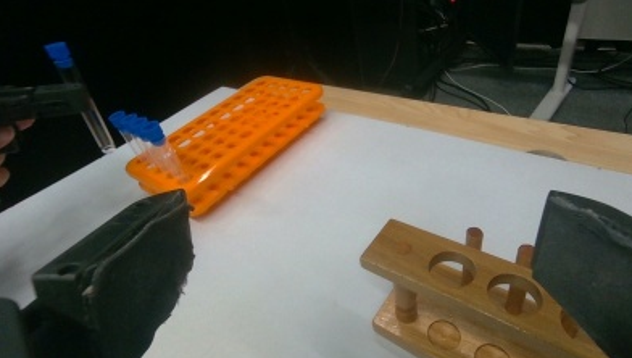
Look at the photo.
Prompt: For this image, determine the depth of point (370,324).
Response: Approx. 0.250 metres.

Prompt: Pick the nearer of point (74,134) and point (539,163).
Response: Point (539,163).

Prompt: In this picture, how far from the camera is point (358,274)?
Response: Approx. 0.285 metres.

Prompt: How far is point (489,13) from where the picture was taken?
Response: Approx. 1.627 metres.

